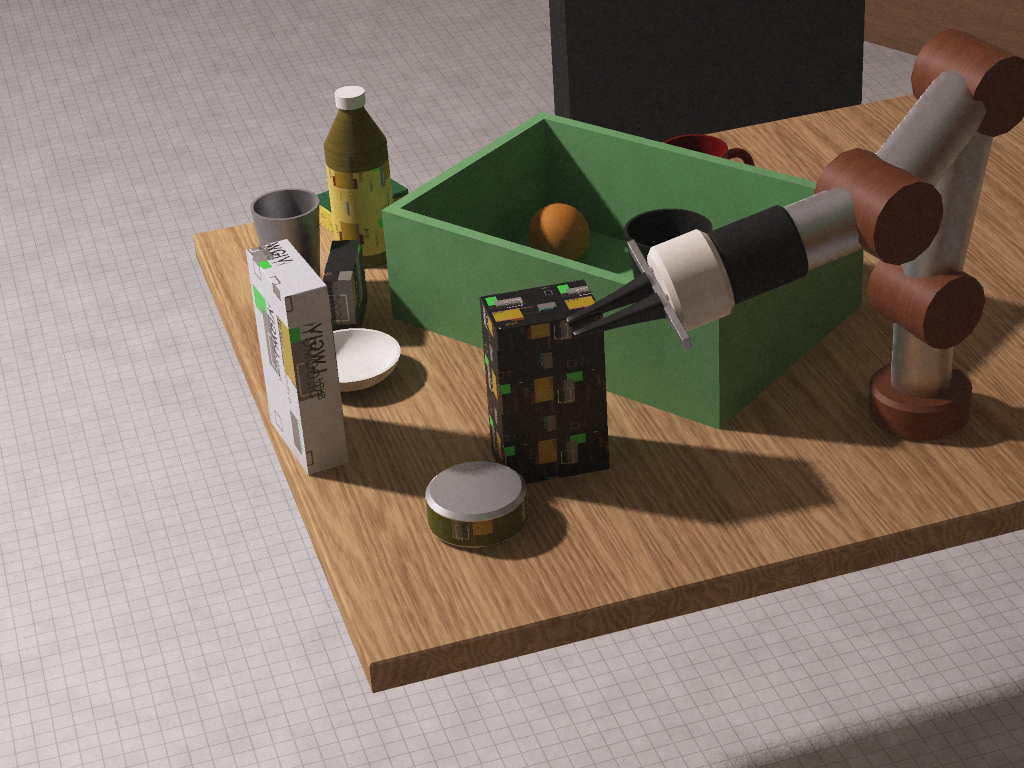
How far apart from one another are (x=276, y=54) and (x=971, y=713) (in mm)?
2589

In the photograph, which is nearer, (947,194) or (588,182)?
(947,194)

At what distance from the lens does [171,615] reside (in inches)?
113.62

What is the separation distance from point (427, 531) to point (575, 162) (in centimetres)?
55.3

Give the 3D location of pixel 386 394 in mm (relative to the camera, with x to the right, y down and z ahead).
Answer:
(-117, 10, 1892)

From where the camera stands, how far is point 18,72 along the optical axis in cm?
462.6

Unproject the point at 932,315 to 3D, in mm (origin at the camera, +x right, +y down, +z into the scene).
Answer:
(353, -58, 1704)

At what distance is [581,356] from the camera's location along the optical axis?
1699 mm

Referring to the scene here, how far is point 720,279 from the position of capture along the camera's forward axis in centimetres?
152.5

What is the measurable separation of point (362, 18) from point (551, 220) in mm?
2855

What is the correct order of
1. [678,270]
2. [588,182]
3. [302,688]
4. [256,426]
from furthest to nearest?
[256,426]
[302,688]
[588,182]
[678,270]

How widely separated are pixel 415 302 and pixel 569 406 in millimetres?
311

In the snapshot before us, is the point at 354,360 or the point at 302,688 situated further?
the point at 302,688

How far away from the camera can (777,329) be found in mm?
1846

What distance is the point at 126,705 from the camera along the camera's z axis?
2.725m

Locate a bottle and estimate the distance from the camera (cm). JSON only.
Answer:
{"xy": [358, 175], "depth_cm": 204.6}

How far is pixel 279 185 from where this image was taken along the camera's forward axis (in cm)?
404.7

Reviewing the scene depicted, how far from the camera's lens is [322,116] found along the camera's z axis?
4319mm
